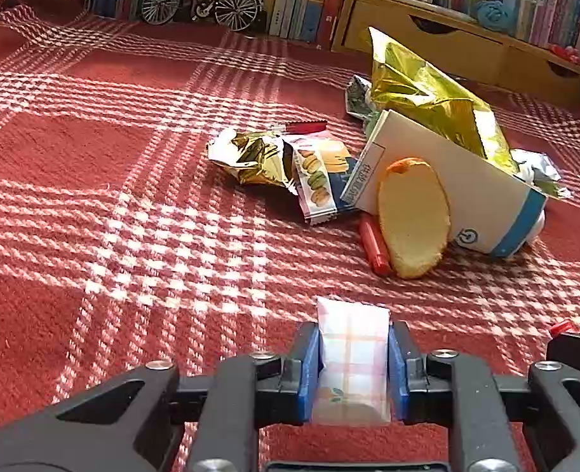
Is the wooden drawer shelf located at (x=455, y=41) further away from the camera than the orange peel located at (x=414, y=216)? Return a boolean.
true
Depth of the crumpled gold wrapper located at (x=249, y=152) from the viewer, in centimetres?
approximately 29.4 centimetres
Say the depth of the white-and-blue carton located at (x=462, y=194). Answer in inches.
approximately 10.5 inches
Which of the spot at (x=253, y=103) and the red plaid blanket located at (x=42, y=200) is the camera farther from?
the spot at (x=253, y=103)
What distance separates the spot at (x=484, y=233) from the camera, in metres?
approximately 0.277 metres
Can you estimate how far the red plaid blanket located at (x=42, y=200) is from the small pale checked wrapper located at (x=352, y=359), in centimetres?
approximately 20.0 centimetres
